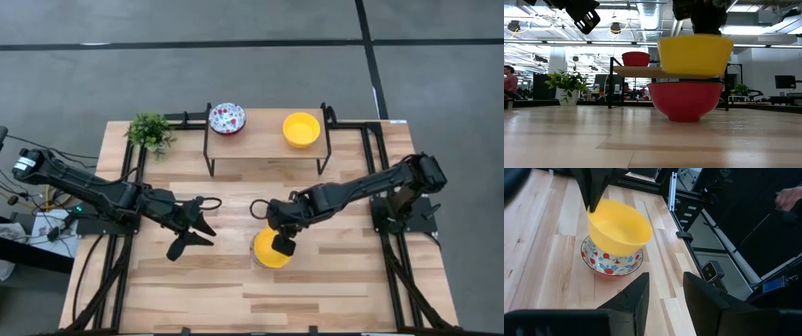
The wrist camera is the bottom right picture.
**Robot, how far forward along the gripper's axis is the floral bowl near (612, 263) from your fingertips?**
About 0.139 meters.

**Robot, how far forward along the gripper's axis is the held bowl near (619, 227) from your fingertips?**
About 0.201 meters.

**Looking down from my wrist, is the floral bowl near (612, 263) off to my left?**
Yes.

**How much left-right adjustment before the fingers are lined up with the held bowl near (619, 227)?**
Left by 0.079 meters.

